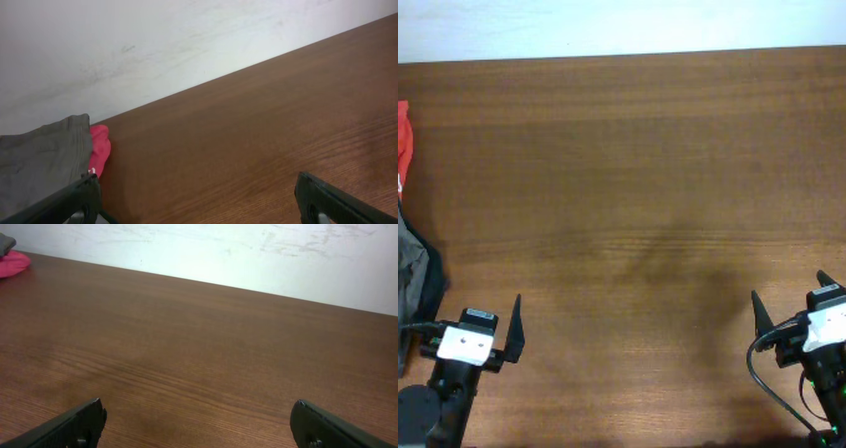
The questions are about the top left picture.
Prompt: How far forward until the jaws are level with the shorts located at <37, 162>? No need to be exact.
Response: 23 cm.

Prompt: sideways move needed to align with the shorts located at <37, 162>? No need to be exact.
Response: 31 cm to the left.

